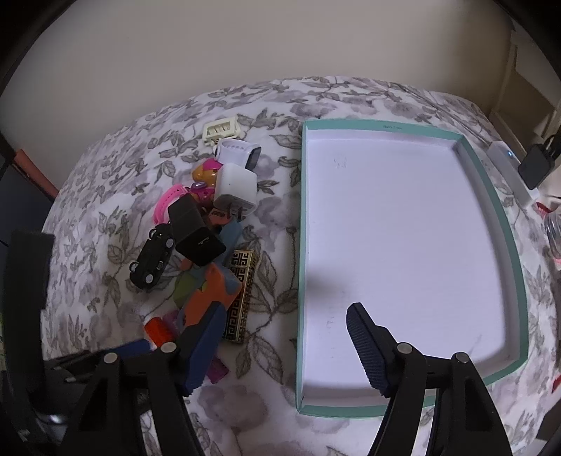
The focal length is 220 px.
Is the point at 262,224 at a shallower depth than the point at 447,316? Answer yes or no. No
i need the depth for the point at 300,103 Roughly 298mm from the viewpoint.
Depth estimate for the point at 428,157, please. I'd say 216mm.
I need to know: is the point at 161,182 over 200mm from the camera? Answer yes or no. Yes
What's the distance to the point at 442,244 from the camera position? Close to 171mm.
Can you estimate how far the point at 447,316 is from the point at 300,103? Close to 356mm.
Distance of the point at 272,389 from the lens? Roughly 150mm from the viewpoint.
